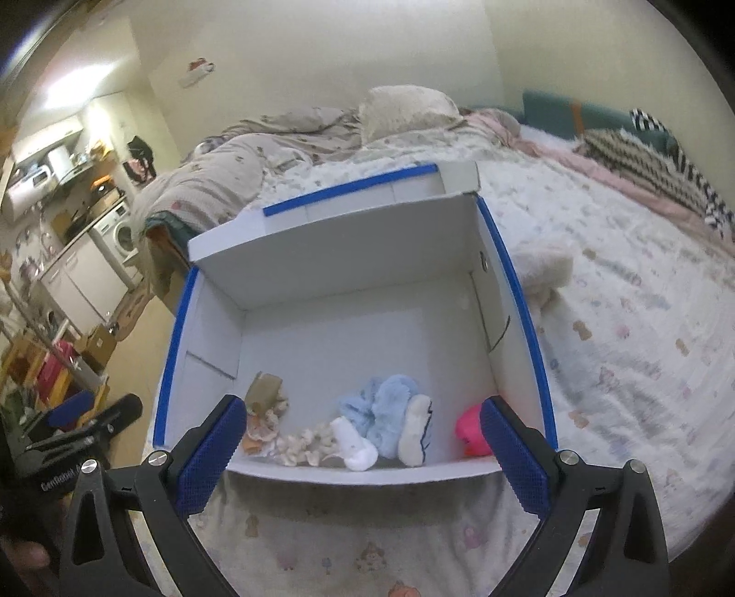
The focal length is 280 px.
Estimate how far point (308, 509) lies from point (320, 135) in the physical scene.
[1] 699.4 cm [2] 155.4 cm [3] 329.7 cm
[2]

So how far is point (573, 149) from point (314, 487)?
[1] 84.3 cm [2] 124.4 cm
[2]

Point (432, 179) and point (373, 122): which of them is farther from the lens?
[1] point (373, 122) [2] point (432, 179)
[1]

